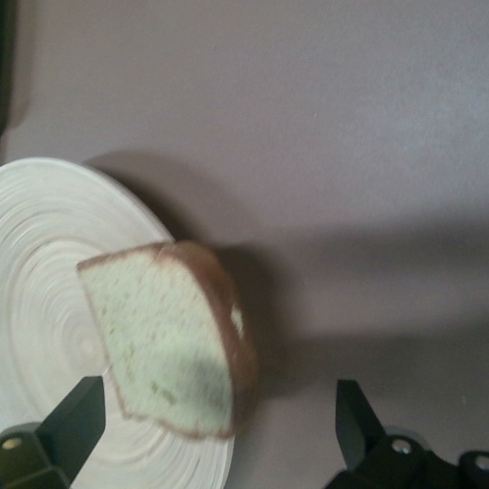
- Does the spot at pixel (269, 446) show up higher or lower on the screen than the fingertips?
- lower
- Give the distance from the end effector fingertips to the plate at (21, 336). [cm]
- 27.5 cm
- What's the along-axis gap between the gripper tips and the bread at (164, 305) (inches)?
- 2.2 in
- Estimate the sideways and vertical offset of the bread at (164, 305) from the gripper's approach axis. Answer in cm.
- 3.6 cm left, 2.1 cm up
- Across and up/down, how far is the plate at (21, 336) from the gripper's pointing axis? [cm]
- 19.5 cm left, 4.5 cm down
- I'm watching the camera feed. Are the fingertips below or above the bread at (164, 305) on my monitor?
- below
